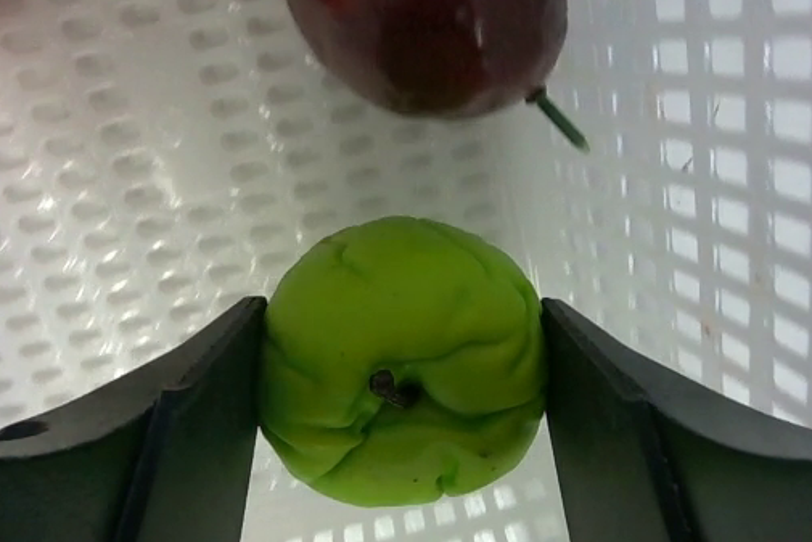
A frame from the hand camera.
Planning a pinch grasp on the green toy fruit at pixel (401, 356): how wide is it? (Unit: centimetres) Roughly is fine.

6 centimeters

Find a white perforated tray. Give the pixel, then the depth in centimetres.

(693, 82), 12 centimeters

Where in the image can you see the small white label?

Not in view

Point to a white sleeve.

White sleeve not visible

